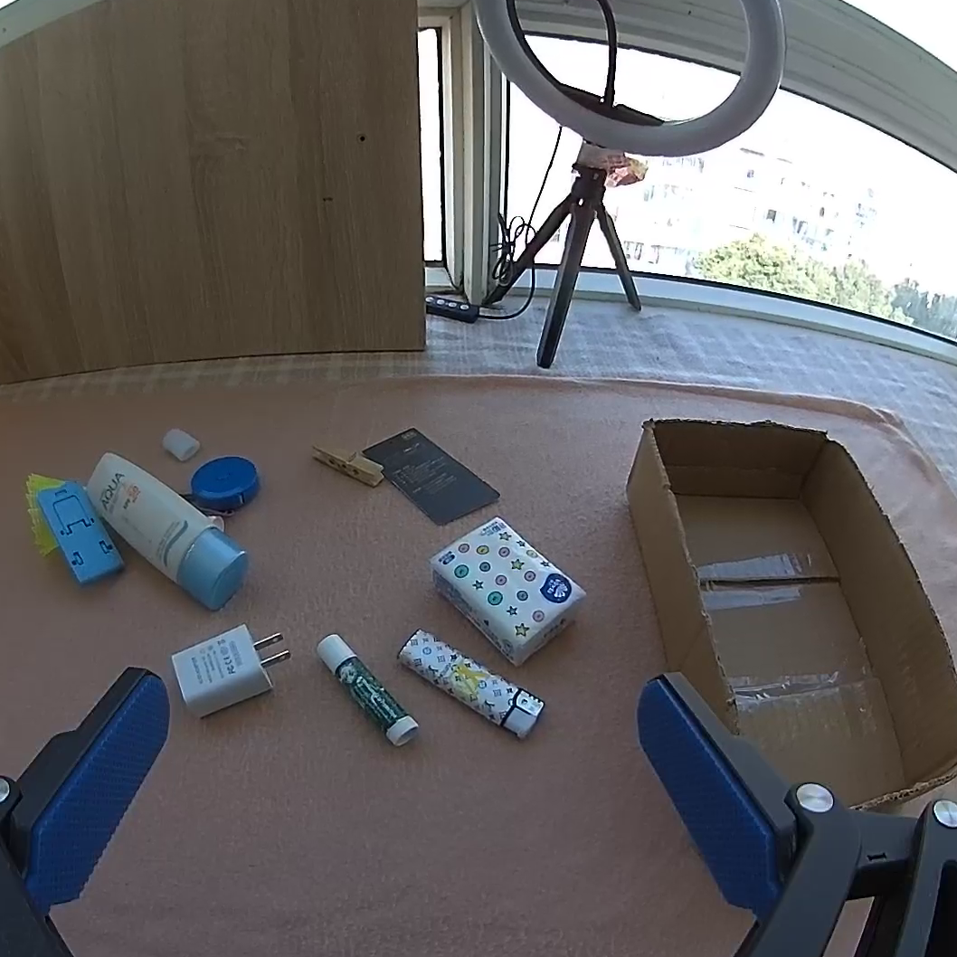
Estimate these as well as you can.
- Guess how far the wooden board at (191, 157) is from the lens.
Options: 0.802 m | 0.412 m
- 0.412 m
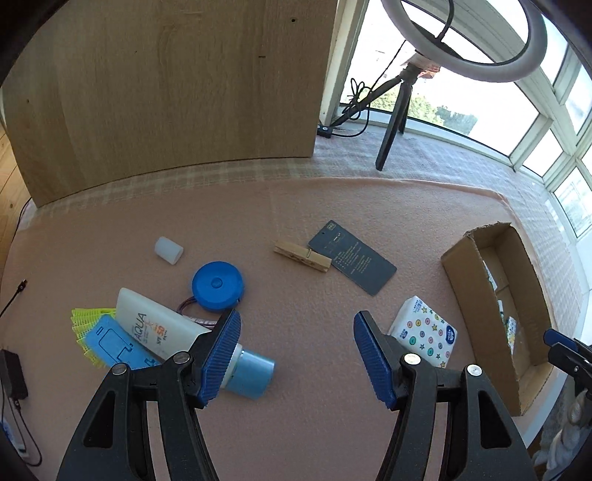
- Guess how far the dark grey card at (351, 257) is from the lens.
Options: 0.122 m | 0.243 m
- 0.243 m
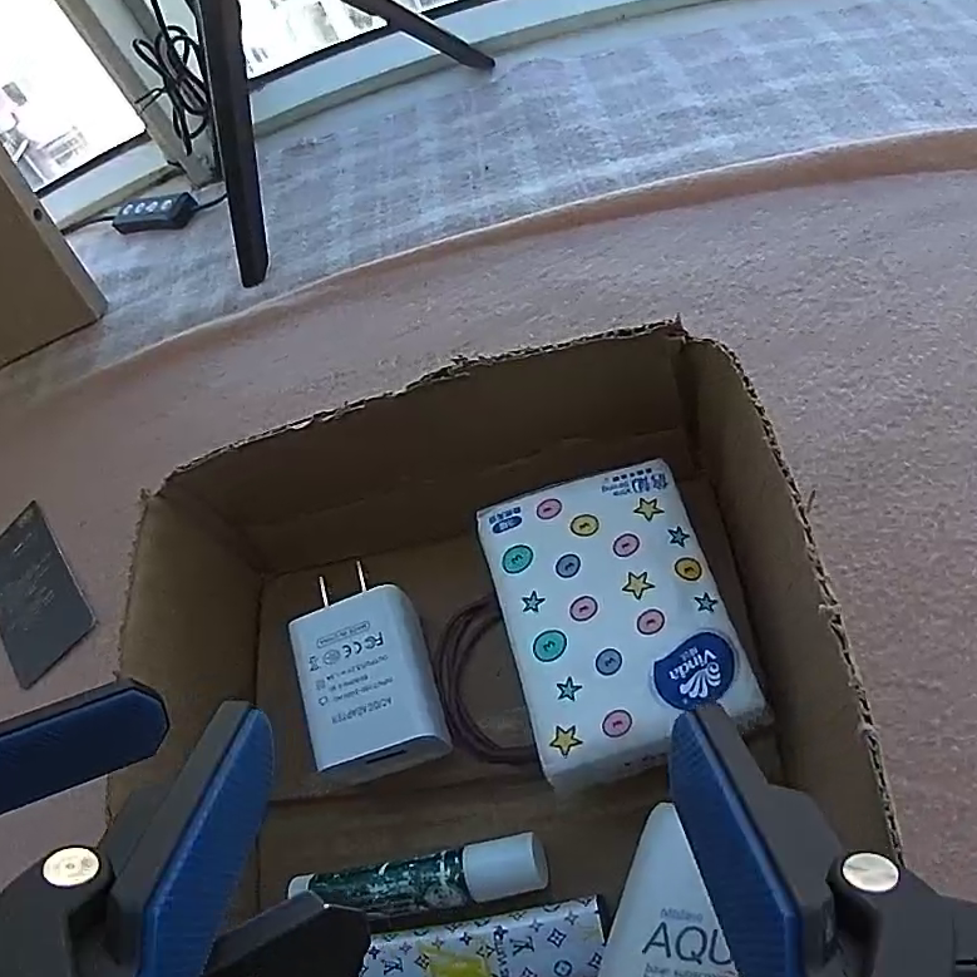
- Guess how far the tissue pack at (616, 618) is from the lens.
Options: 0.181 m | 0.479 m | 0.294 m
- 0.181 m
